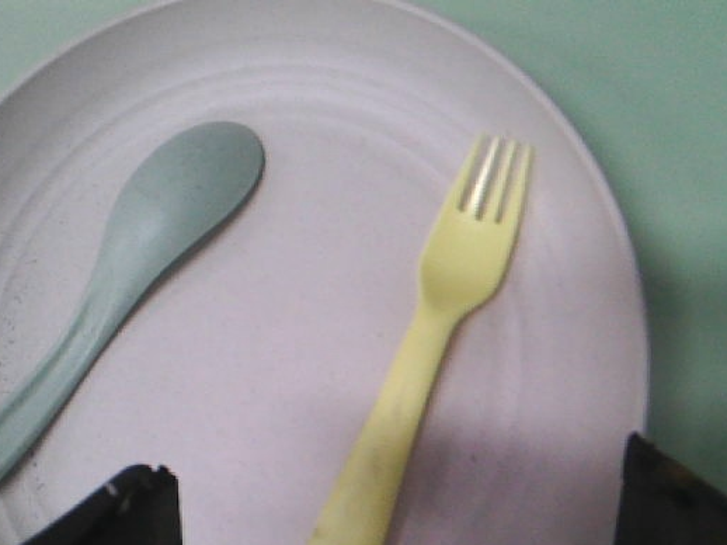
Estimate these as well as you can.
am i left of the fork at x=466, y=253
True or false?
=> True.
How far in front of the end effector tip, along its axis, is the spoon at x=202, y=174?
=> About 4.8 inches.
What is the separation between the fingertips and the plate at x=239, y=379?
=> 4.3 inches.
Lateral offset direction of the spoon at x=202, y=174 relative to the TCP: left or right?
=> That's left.
